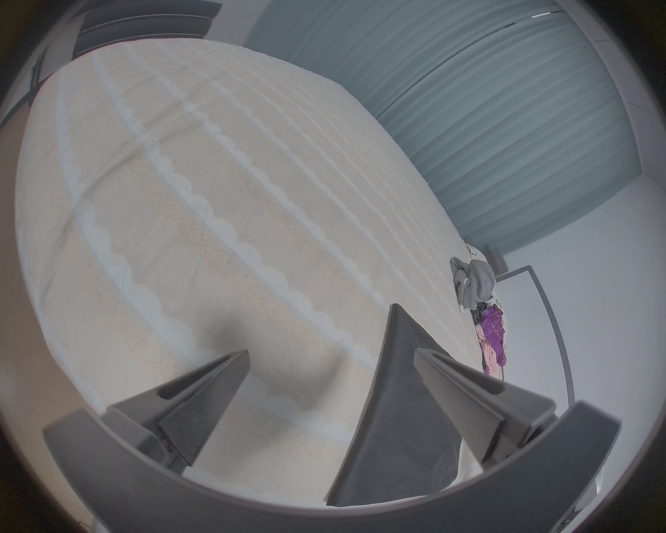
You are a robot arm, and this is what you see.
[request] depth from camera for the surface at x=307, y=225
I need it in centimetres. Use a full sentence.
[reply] Seen from the camera, the surface at x=307, y=225 lies at a depth of 18.9cm.
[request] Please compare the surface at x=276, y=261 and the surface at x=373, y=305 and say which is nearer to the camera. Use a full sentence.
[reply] Checking the surface at x=276, y=261 against the surface at x=373, y=305, the one with less depth is the surface at x=276, y=261.
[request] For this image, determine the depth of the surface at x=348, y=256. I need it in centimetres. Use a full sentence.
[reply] The distance between the lens and the surface at x=348, y=256 is 21.4cm.
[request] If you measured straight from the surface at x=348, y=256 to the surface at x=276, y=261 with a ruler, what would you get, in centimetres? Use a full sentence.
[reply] The surface at x=348, y=256 and the surface at x=276, y=261 sit about 9.3cm from each other.
